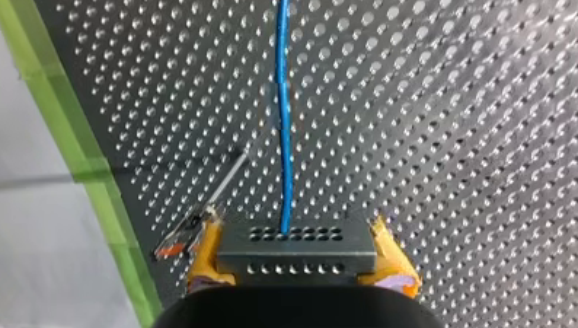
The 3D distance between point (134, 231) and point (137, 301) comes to 0.109 meters.
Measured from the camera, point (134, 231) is 0.502 meters away.
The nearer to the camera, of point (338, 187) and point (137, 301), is point (338, 187).
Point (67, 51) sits 0.424 meters from the camera.
